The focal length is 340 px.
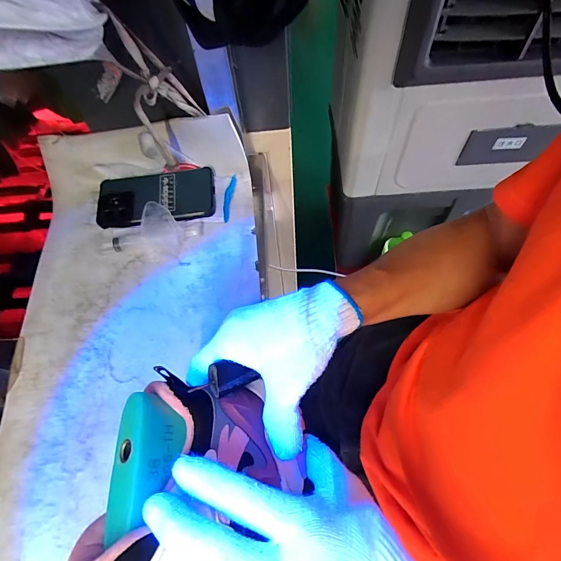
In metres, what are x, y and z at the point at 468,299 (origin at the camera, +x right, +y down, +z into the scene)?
(0.198, 0.020, 0.362)

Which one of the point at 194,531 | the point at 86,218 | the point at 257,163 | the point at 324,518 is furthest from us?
the point at 257,163

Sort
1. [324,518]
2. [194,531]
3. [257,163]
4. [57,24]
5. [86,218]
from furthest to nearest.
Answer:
[257,163]
[86,218]
[57,24]
[324,518]
[194,531]

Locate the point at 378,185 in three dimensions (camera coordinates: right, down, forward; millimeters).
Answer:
(220, -213, 771)

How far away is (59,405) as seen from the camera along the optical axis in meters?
0.38

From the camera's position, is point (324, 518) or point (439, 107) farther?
point (439, 107)

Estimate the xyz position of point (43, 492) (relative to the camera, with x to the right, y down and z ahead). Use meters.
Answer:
(-0.233, 0.209, 0.338)

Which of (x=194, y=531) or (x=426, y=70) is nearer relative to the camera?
(x=194, y=531)

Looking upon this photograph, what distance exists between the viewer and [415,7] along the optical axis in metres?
0.48

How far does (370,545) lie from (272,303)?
186 millimetres

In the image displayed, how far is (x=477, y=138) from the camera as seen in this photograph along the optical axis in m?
0.67

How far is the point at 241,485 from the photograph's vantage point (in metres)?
0.21

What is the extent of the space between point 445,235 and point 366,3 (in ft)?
1.39

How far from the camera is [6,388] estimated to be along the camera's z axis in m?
0.39

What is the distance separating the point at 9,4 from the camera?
0.724ft

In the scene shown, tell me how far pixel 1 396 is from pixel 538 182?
22.41 inches

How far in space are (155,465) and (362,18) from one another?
67.1cm

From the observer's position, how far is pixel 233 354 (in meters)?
0.29

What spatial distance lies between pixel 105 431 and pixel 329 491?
0.25 m

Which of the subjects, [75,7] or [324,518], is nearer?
[324,518]

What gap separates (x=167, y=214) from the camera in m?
0.44

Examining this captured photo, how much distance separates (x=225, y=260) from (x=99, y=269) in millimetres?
168

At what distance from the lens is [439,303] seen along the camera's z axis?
356mm
